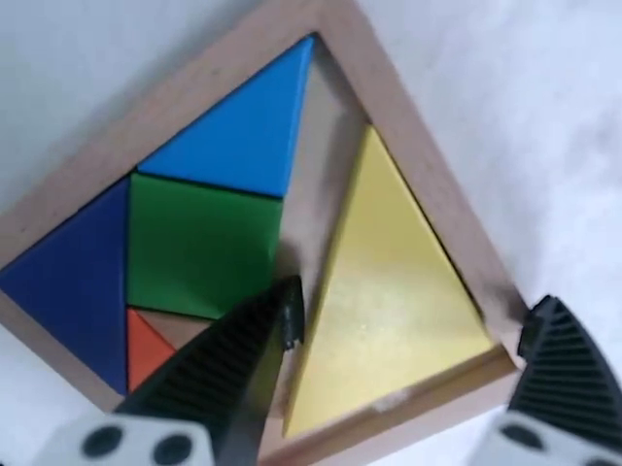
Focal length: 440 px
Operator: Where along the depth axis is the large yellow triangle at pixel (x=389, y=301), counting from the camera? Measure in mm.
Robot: About 117 millimeters.
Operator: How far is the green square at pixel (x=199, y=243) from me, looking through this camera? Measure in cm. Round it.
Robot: About 11 centimeters.
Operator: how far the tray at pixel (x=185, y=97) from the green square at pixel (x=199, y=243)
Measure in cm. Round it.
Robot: About 3 centimeters.
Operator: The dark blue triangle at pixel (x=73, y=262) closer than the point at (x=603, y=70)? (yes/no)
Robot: No.
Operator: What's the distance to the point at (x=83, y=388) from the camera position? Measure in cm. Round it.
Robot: About 13 centimeters.
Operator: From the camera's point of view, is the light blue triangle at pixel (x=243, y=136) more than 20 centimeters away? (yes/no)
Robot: No.
